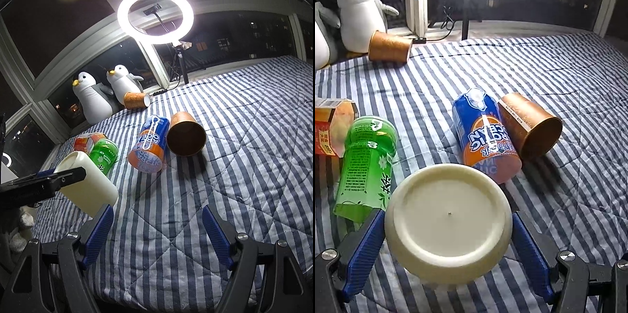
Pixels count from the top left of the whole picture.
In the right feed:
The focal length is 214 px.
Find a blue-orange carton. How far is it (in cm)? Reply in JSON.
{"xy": [484, 133], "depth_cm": 24.0}
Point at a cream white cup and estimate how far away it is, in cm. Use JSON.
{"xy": [449, 228], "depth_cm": 10.3}
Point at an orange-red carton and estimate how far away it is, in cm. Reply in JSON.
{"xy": [315, 131], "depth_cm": 23.0}
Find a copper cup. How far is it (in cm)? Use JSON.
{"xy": [531, 129], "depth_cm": 24.8}
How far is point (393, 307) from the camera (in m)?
0.174
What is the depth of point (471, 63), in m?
0.452
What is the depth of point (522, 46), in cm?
52.3
